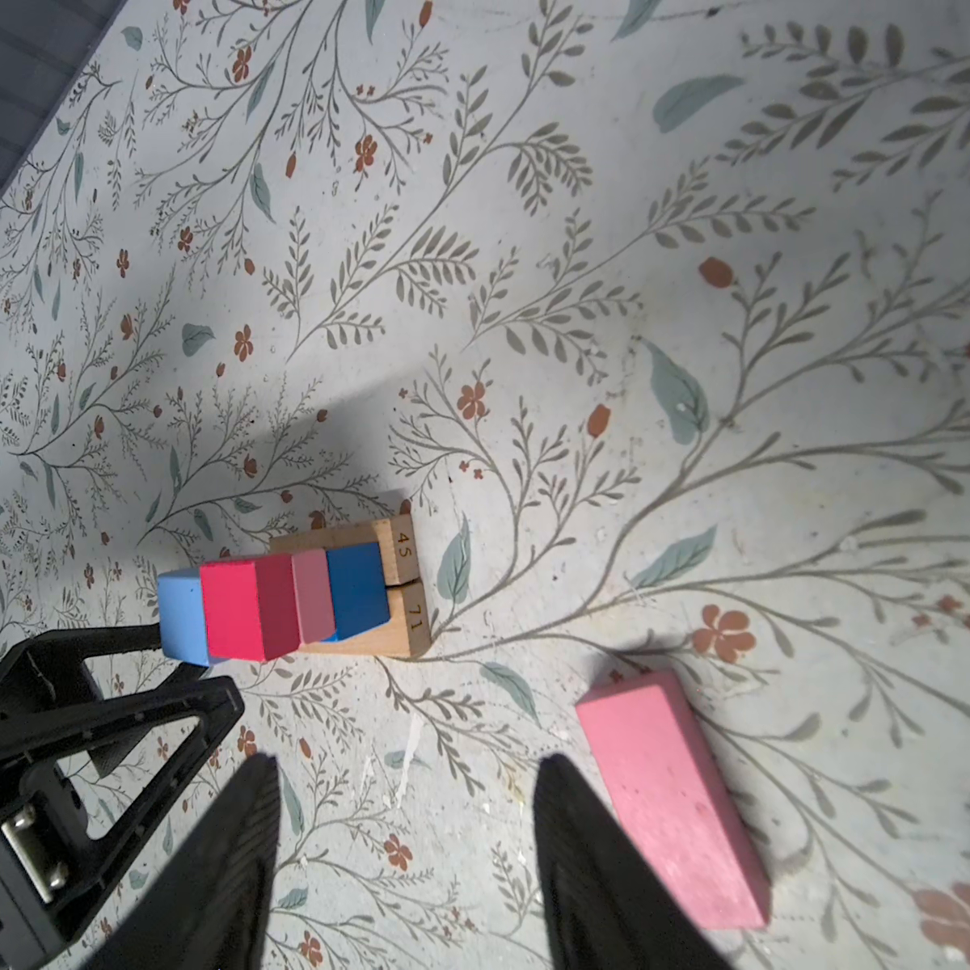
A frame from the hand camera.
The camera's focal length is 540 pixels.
(1) Should the end effector go left or right so it's aligned with the blue cube seen at (357, 591)?
Solution: left
(2) Along the approach axis only, how far from the fingertips to the blue cube seen at (357, 591)? [m] Just the number.
Solution: 0.101
